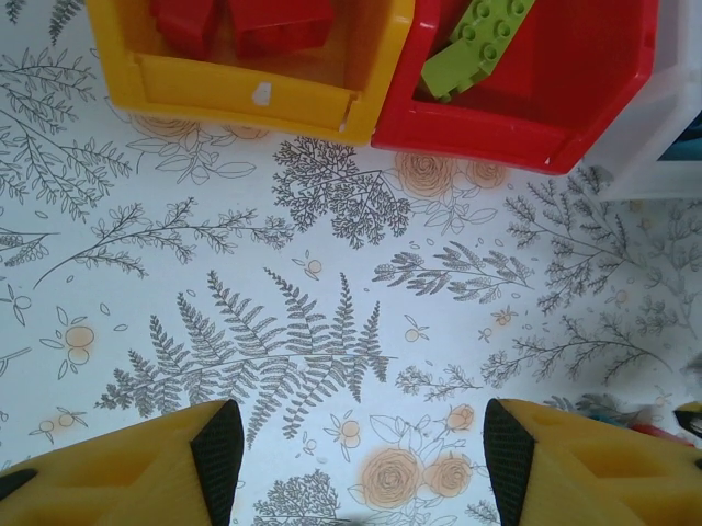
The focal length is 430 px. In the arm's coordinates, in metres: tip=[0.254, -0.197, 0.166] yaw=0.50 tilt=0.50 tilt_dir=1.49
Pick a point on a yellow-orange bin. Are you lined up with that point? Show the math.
Yellow-orange bin: at (325, 92)
Spot straight below the gripper: (283, 315)
Offset right in the picture ≈ 0.016 m
Offset up in the picture ≈ 0.109 m
Picture right, in the arm's axes = (cos(yaw), sin(yaw)) = (cos(0.50), sin(0.50)) = (0.878, 0.479)
Picture up, in the arm's axes = (-sin(yaw), cos(yaw)) = (-0.479, 0.878)
Move = offset right × picture right + offset up × picture up = 0.016 × (0.878, 0.479) + 0.109 × (-0.479, 0.878) = (-0.038, 0.103) m
Goal = tip + move = (0.254, -0.197) + (-0.038, 0.103) = (0.216, -0.094) m
Length of the move = √((-0.038)² + 0.103²) = 0.110 m
Lined up (within 0.02 m)? 0.110 ≥ 0.02, so no
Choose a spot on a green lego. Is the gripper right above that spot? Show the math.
Green lego: at (488, 26)
Spot straight below the gripper: (283, 315)
Offset right in the picture ≈ 0.115 m
Offset up in the picture ≈ 0.160 m
Picture right, in the arm's axes = (cos(yaw), sin(yaw)) = (cos(0.50), sin(0.50)) = (0.878, 0.479)
Picture up, in the arm's axes = (-sin(yaw), cos(yaw)) = (-0.479, 0.878)
Move = offset right × picture right + offset up × picture up = 0.115 × (0.878, 0.479) + 0.160 × (-0.479, 0.878) = (0.024, 0.196) m
Goal = tip + move = (0.254, -0.197) + (0.024, 0.196) = (0.278, -0.001) m
Length of the move = √(0.024² + 0.196²) = 0.197 m
Lined up (within 0.02 m)? 0.197 ≥ 0.02, so no
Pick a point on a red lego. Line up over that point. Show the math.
Red lego: at (269, 26)
Spot straight below the gripper: (283, 315)
Offset right in the picture ≈ -0.008 m
Offset up in the picture ≈ 0.142 m
Picture right, in the arm's axes = (cos(yaw), sin(yaw)) = (cos(0.50), sin(0.50)) = (0.878, 0.479)
Picture up, in the arm's axes = (-sin(yaw), cos(yaw)) = (-0.479, 0.878)
Move = offset right × picture right + offset up × picture up = -0.008 × (0.878, 0.479) + 0.142 × (-0.479, 0.878) = (-0.075, 0.121) m
Goal = tip + move = (0.254, -0.197) + (-0.075, 0.121) = (0.179, -0.076) m
Length of the move = √((-0.075)² + 0.121²) = 0.142 m
Lined up before the move (within 0.02 m)? 0.142 ≥ 0.02, so no
